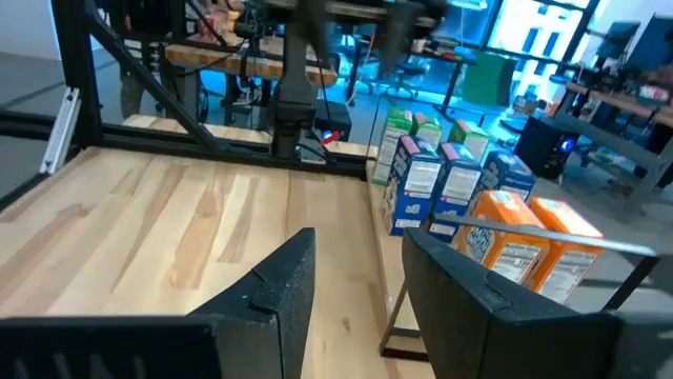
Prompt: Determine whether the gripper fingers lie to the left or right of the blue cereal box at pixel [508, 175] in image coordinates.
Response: Left

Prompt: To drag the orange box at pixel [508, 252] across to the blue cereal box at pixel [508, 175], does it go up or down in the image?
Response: Up

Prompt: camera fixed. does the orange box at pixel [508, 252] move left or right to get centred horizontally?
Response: Left

